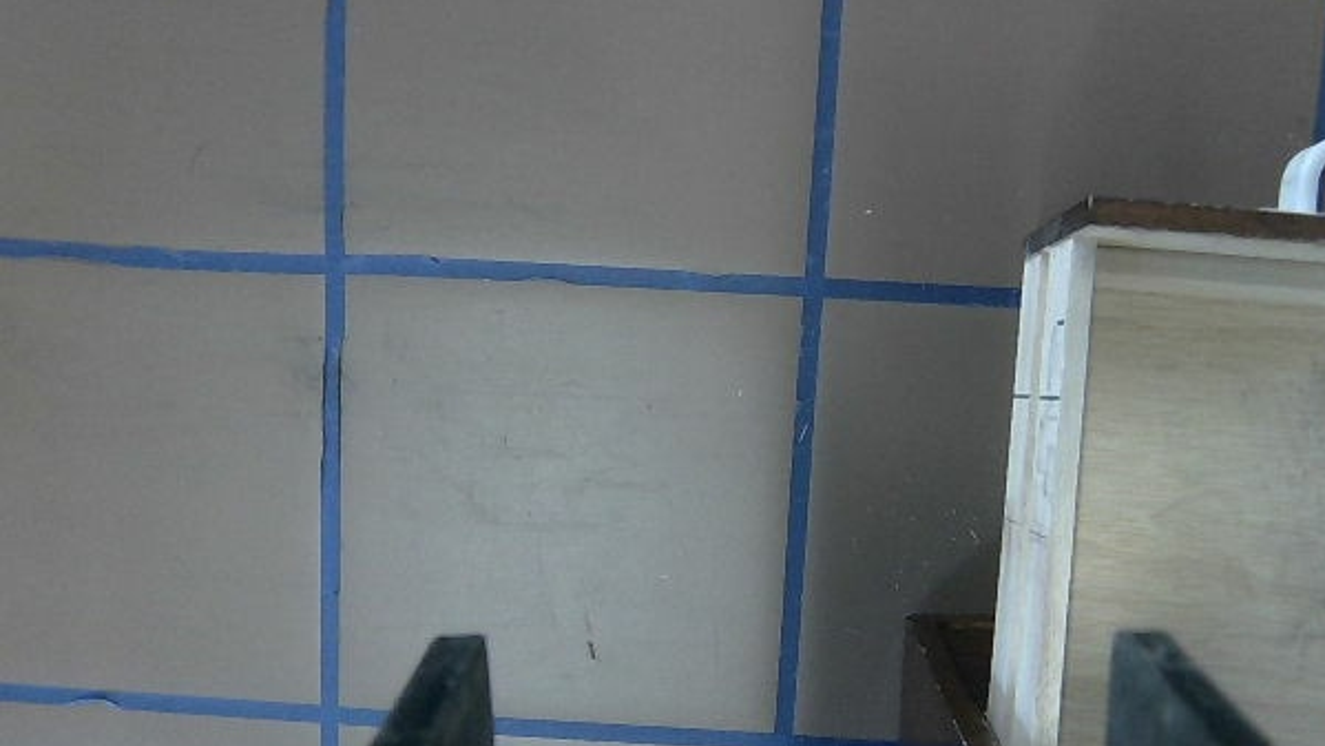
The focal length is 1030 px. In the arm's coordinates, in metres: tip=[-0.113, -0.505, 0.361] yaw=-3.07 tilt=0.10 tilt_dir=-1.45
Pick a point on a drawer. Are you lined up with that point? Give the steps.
Drawer: pixel (1239, 530)
Where the gripper would land: (769, 395)
Gap right in the image ≈ 0.180 m
Gap up in the image ≈ -0.041 m
Image right, in the arm's axes = (cos(yaw), sin(yaw)) = (cos(-3.07), sin(-3.07)) = (-0.997, -0.072)
Image up, in the arm's axes = (-sin(yaw), cos(yaw)) = (0.072, -0.997)
Move = gap right × image right + gap up × image up = 0.180 × (-0.997, -0.072) + (-0.041) × (0.072, -0.997) = (-0.182, 0.028) m
New position = tip + move = (-0.113, -0.505) + (-0.182, 0.028) = (-0.295, -0.477) m
Distance to move = √((-0.182)² + 0.028²) = 0.184 m
Lined up (within 0.02 m)? 0.184 ≥ 0.02, so no
